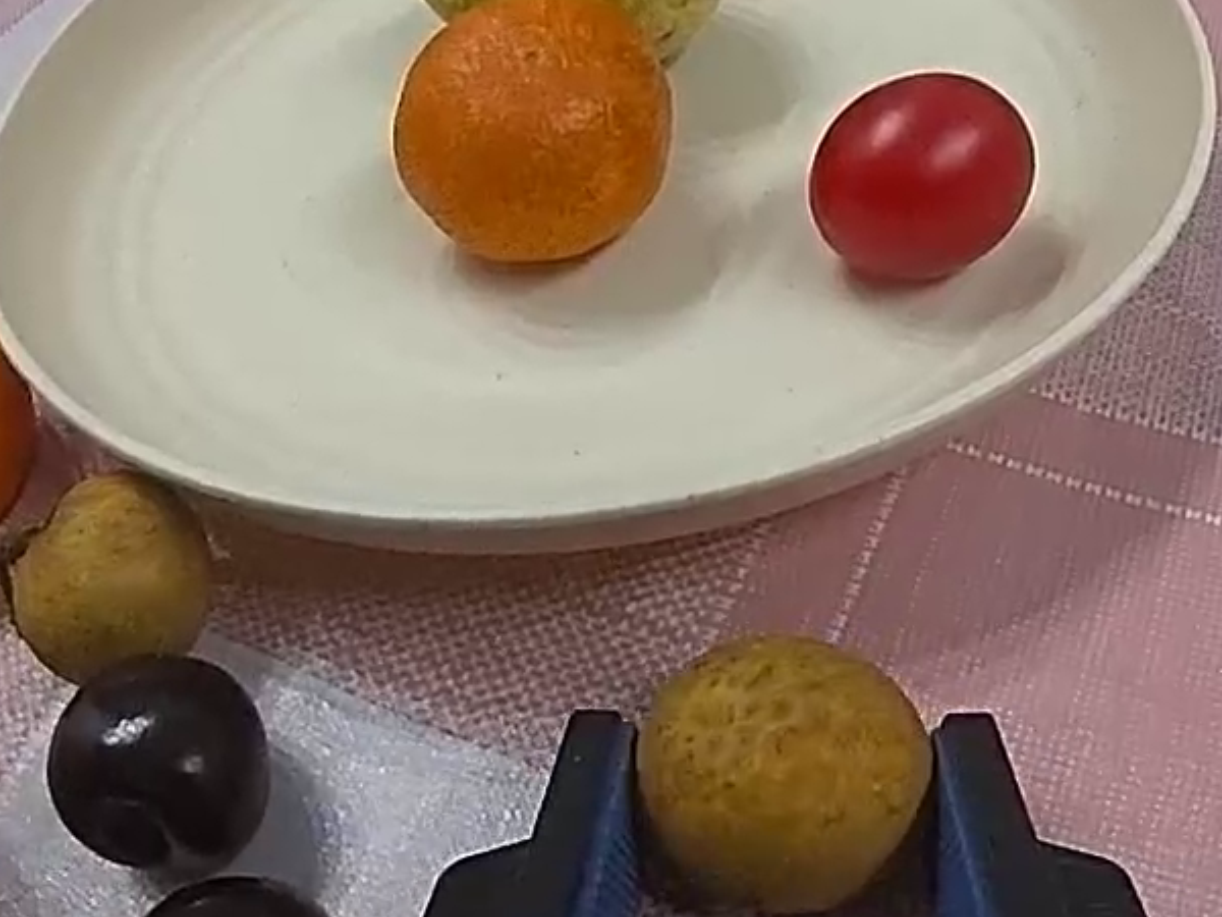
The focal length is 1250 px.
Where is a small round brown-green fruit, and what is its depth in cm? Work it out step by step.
Location: (781, 757)
Edges: (649, 709), (904, 837)
Span in pixels = √((904 − 649)² + (837 − 709)²) = 285 px
True span ≈ 2.6 cm
Depth = focal length × true span ÷ span in pixels = 1250 × 2.6 ÷ 285 = 11.4 cm
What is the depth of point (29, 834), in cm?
12.8
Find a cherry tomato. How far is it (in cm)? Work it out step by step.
Location: (927, 168)
Edges: (841, 256), (1001, 96)
Span in pixels = √((1001 − 841)² + (256 − 96)²) = 226 px
True span ≈ 3.1 cm
Depth = focal length × true span ÷ span in pixels = 1250 × 3.1 ÷ 226 = 17.1 cm
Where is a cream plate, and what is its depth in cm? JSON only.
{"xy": [204, 261], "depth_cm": 18.3}
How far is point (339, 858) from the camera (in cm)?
12.8
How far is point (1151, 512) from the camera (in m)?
0.16
